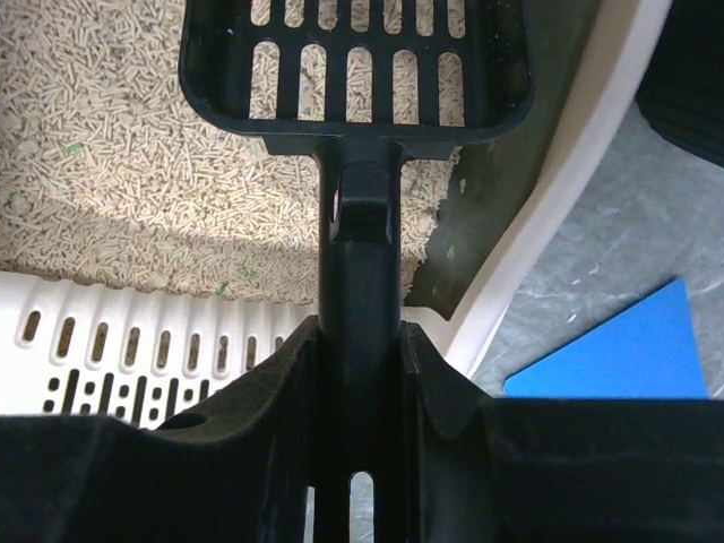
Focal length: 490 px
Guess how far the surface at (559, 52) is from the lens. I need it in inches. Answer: about 8.0 inches
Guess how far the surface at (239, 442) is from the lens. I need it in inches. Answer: about 2.4 inches
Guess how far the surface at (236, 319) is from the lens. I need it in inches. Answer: about 8.7 inches
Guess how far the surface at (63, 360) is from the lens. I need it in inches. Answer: about 7.8 inches
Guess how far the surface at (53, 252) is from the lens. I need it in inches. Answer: about 9.3 inches
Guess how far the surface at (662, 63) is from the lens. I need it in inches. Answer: about 9.9 inches
